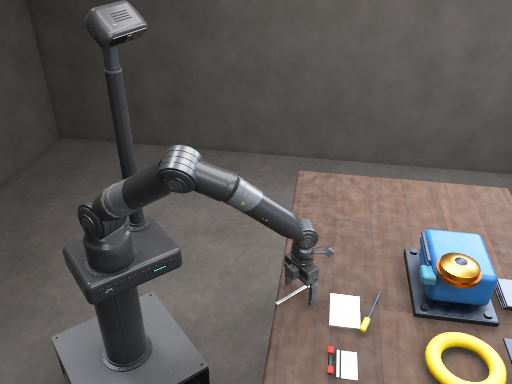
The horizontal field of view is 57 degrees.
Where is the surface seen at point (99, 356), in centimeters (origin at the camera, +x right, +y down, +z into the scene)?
(-62.1, 65.3, 187.9)

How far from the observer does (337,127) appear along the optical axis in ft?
12.193

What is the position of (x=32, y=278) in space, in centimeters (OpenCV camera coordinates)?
(-126.5, 48.9, 268.0)

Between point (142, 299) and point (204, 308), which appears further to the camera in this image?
point (204, 308)

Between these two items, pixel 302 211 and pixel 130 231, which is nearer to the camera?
pixel 130 231

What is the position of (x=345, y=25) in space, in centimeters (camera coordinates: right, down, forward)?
(62.4, -116.0, 330.0)

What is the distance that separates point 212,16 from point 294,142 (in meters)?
1.150

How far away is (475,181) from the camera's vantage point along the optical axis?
11.816ft

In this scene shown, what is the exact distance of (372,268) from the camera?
1.583 meters

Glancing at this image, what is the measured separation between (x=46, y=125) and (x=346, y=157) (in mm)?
2510

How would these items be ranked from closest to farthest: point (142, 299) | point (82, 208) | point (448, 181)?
point (82, 208) → point (142, 299) → point (448, 181)

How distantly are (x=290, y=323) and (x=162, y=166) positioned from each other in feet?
1.953

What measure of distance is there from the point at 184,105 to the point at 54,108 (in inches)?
45.55

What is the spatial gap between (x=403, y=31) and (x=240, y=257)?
1.910m

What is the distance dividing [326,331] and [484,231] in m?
0.802

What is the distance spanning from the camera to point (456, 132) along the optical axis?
11.764 feet

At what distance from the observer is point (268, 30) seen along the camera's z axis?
3.402m

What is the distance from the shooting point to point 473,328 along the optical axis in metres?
1.370

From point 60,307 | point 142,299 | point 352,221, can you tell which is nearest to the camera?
point 352,221

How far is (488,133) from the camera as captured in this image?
11.649ft

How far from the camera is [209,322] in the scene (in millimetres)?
2417

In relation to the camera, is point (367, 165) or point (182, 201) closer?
point (182, 201)

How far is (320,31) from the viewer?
10.986ft
